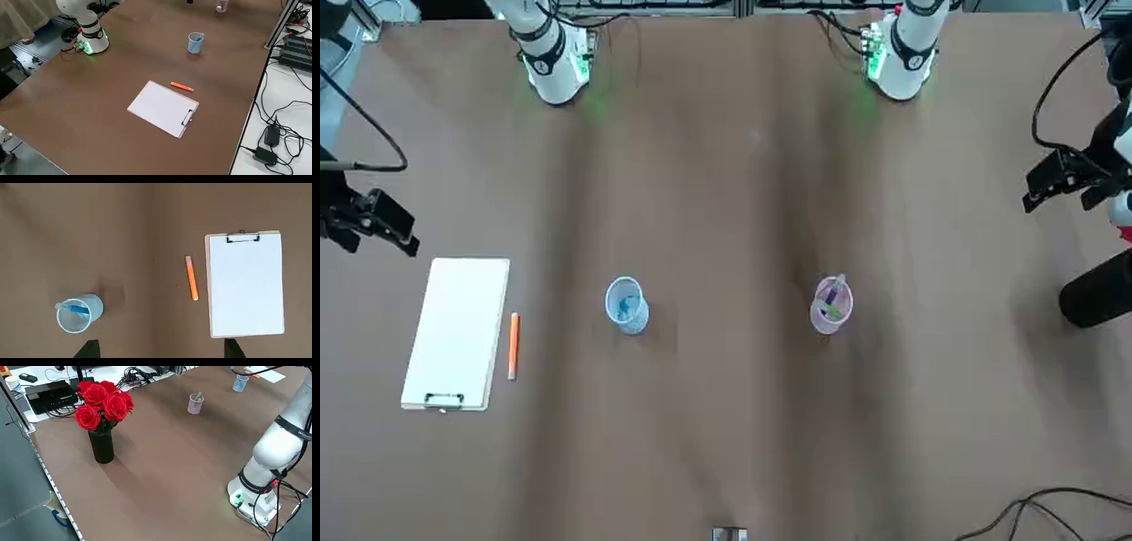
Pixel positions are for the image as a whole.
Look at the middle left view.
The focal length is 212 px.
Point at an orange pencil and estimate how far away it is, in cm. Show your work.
Pixel: (191, 278)
Opposite edges: (187, 256), (195, 300)
Size in pixels = sqrt((195 - 187)**2 + (300 - 256)**2) = 45 px
Real size ~ 13.2 cm
Distance = focal length * real size / size in pixels = 212 * 13.2 / 45 = 62.2 cm
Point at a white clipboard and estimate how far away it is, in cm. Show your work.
Pixel: (246, 284)
Opposite edges: (242, 233), (248, 335)
Size in pixels = sqrt((248 - 242)**2 + (335 - 233)**2) = 102 px
Real size ~ 30.7 cm
Distance = focal length * real size / size in pixels = 212 * 30.7 / 102 = 63.8 cm
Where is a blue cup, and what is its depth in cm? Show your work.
Pixel: (93, 306)
Opposite edges: (57, 320), (103, 307)
Size in pixels = sqrt((103 - 57)**2 + (320 - 307)**2) = 48 px
Real size ~ 12.3 cm
Distance = focal length * real size / size in pixels = 212 * 12.3 / 48 = 54.3 cm
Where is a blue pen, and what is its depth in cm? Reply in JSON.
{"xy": [80, 309], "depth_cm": 55.3}
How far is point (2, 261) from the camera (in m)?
0.629
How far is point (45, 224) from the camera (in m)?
0.626
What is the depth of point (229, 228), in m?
0.625
